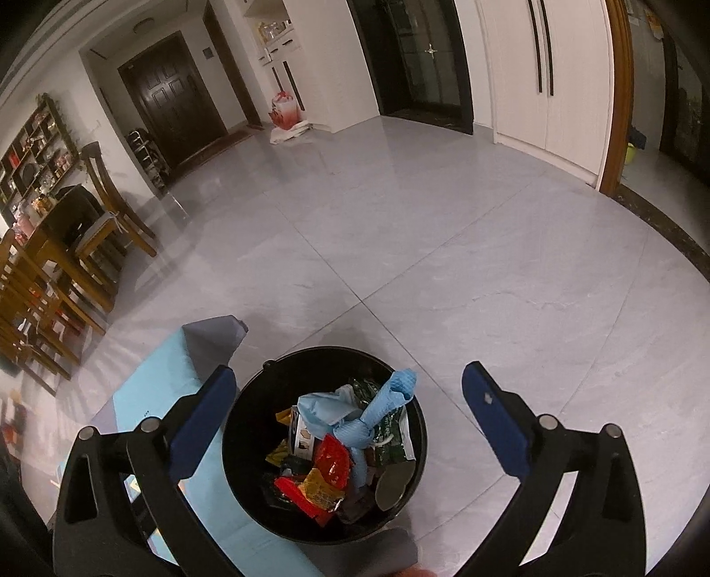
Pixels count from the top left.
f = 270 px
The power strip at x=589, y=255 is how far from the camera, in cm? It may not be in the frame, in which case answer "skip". skip
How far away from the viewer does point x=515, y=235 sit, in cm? 79.6 centimeters
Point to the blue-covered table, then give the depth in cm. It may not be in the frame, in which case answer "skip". x=150, y=381, 38.5 centimeters
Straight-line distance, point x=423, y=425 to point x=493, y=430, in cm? 17.2 centimeters
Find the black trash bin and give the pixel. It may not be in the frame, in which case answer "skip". x=249, y=399
